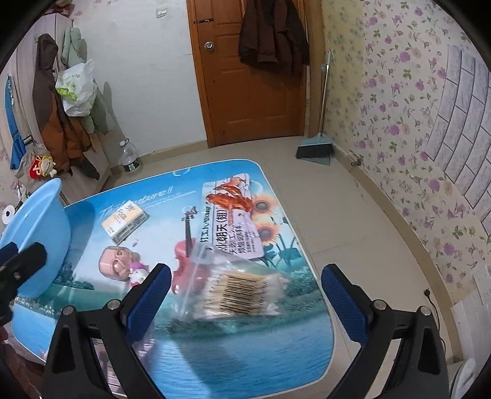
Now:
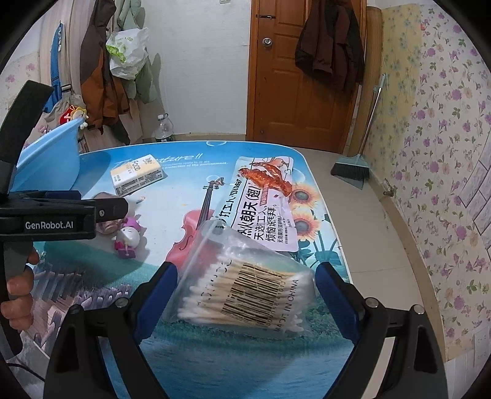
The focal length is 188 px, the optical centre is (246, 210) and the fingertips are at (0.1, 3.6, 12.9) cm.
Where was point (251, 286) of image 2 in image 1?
[235, 291]
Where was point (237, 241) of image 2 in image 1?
[220, 259]
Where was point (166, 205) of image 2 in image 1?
[156, 243]
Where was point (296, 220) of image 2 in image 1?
[260, 229]
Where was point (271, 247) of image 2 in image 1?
[244, 257]
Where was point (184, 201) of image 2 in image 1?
[170, 235]
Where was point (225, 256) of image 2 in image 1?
[214, 273]
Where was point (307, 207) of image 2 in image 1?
[267, 215]
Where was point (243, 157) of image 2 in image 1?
[207, 183]
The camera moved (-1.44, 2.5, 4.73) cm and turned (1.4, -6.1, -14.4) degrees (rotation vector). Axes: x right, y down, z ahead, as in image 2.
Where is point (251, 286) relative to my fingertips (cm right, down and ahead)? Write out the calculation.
Same point in image 1: (235, 291)
Lens distortion: too large to triangulate
Estimated depth ≈ 9.9 cm
Right of the camera ≈ 0.3 cm
Down from the camera ≈ 4.3 cm
From the fingertips = (right, down, depth) - fingertips = (0.3, 4.3, 9.9) - (0.1, 3.6, 12.9) = (0.2, 0.7, -3.0) cm
Between the fingers? maybe
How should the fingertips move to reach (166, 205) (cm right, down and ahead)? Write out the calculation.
Same point in image 1: (156, 243)
Lens distortion: too large to triangulate
Estimated depth ≈ 18.0 cm
Right of the camera ≈ -8.2 cm
Down from the camera ≈ -0.5 cm
From the fingertips = (right, down, depth) - fingertips = (-8.2, -0.5, 18.0) - (0.1, 3.6, 12.9) = (-8.3, -4.1, 5.1) cm
Between the fingers? no
